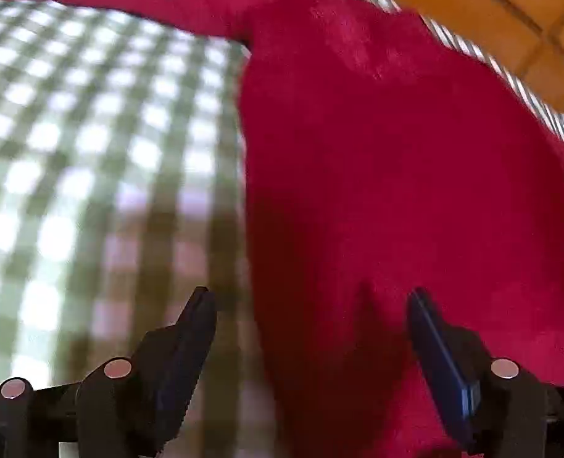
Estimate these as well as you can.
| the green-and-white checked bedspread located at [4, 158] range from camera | 5.5 in. |
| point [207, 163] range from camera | 7.6 in. |
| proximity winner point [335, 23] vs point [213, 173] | Point [213, 173]. |
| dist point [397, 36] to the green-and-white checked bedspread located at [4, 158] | 13.0 in. |
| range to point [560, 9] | 19.8 in. |
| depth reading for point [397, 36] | 12.3 in. |
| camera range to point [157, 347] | 3.3 in. |
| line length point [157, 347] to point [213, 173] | 4.8 in. |
